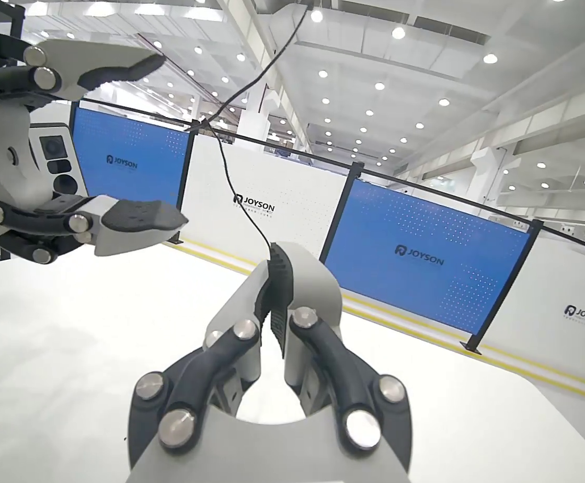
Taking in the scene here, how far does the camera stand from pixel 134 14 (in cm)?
365.1

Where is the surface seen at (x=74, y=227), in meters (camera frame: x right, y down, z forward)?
(-0.105, -0.006, 0.112)

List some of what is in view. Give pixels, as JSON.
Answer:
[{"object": "thin black zip tie", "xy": [249, 85]}]

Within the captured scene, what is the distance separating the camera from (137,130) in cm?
220.9

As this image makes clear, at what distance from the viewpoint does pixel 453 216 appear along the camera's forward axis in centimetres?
200.7

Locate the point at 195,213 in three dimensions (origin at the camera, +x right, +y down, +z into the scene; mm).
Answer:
(-965, -236, 2419)

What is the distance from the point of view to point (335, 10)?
353.6cm

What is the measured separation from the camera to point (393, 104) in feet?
17.380

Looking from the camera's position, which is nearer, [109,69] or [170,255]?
[109,69]

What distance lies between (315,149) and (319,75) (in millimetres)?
2123

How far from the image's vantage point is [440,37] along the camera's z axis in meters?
3.539

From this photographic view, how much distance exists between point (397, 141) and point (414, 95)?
1697 millimetres

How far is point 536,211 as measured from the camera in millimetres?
4662

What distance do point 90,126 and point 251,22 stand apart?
2.949m

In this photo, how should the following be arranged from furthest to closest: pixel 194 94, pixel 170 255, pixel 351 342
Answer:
pixel 194 94, pixel 170 255, pixel 351 342

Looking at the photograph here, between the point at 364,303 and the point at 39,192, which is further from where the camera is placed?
the point at 364,303

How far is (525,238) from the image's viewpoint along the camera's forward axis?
1.947 metres

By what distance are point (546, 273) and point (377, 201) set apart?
1.457 m
